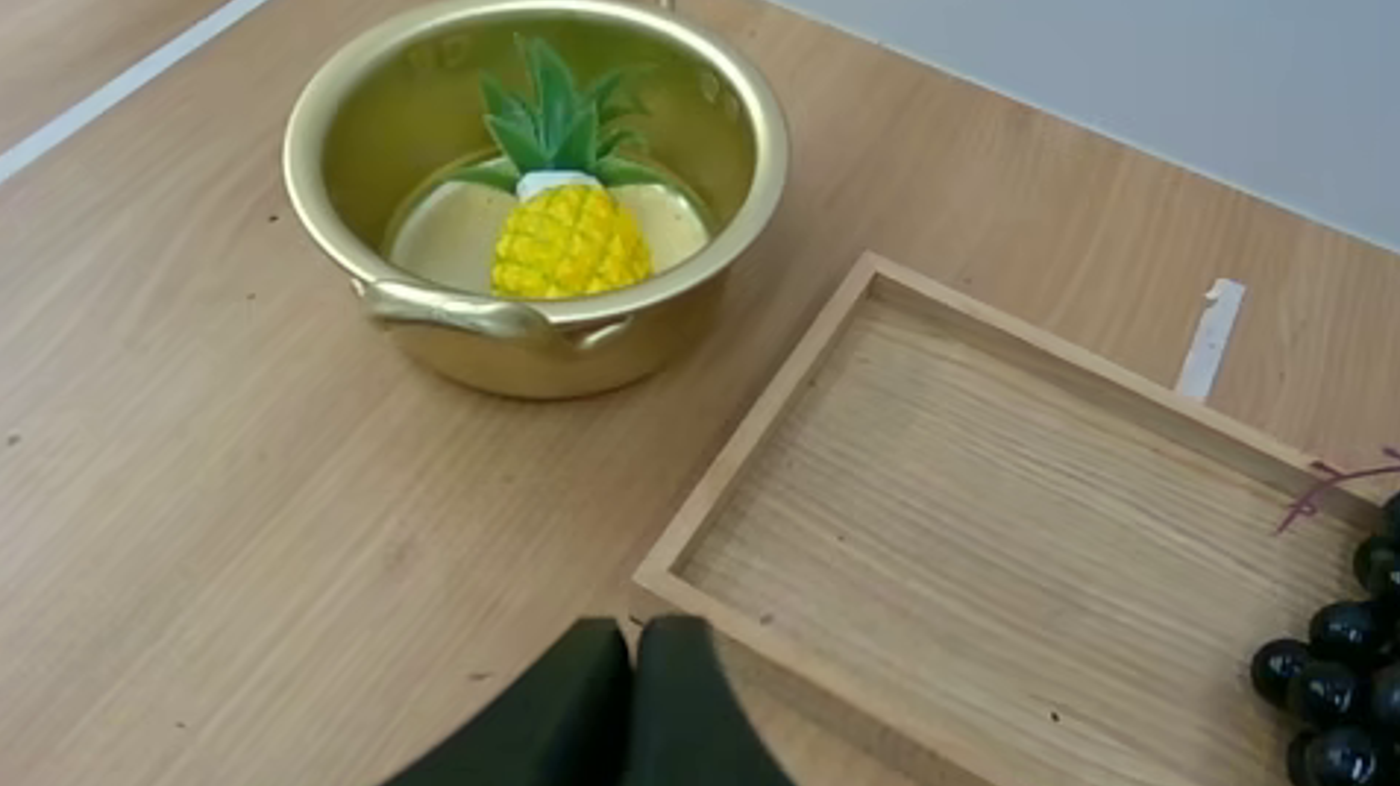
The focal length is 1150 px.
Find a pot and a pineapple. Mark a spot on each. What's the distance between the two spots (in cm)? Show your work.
Pot: pixel (573, 350), depth ≈ 35.0 cm
Pineapple: pixel (567, 233), depth ≈ 37.8 cm
Gap across the image ≈ 4.0 cm
Depth gap = 37.8 − 35.0 = 2.8 cm
Total distance = √(gap across the image² + depth gap²) = √(4.0² + 2.8²) = 4.9 cm
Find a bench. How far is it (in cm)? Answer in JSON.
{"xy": [112, 500], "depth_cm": 36.5}
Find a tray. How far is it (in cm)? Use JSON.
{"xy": [996, 523], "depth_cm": 37.9}
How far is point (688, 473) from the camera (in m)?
0.391
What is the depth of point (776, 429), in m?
0.390
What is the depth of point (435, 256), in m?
0.430
